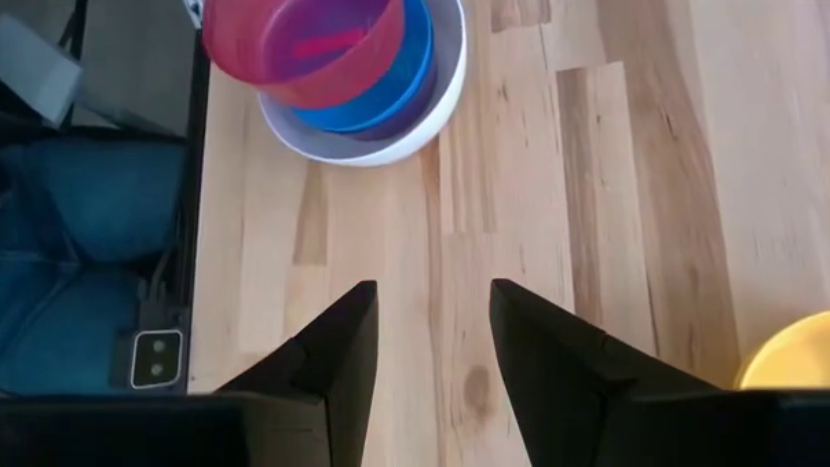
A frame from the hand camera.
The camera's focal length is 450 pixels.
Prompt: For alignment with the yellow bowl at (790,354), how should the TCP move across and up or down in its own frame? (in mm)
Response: 204 mm to the right, 100 mm down

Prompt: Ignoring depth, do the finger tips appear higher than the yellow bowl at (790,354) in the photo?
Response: yes

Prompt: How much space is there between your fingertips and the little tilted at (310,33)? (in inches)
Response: 9.1 in

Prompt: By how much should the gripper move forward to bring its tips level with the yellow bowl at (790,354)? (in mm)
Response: 109 mm

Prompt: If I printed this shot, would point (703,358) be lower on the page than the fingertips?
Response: yes

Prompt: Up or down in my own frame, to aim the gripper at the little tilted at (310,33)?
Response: up

